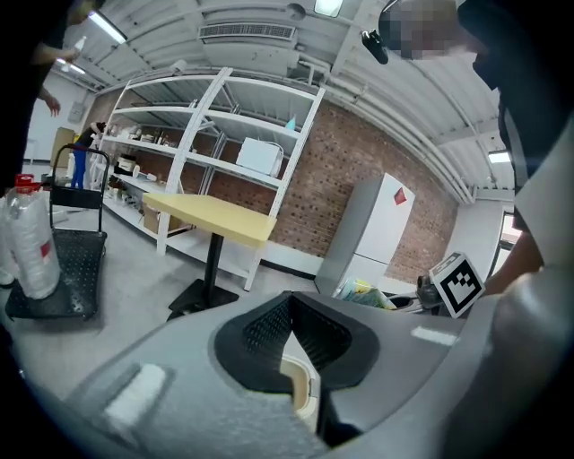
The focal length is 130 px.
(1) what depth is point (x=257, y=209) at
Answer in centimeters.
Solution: 165.1
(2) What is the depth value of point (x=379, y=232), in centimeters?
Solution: 116.5
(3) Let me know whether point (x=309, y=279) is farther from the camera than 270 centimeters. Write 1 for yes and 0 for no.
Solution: 0
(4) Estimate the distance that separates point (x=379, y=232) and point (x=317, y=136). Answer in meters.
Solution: 1.368
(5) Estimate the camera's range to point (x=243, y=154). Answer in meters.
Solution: 0.964
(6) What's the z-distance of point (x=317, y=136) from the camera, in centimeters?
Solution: 153.5
